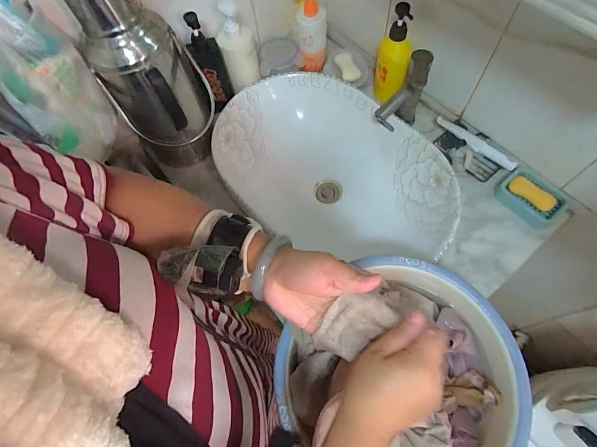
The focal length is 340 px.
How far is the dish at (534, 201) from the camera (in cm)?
69.7
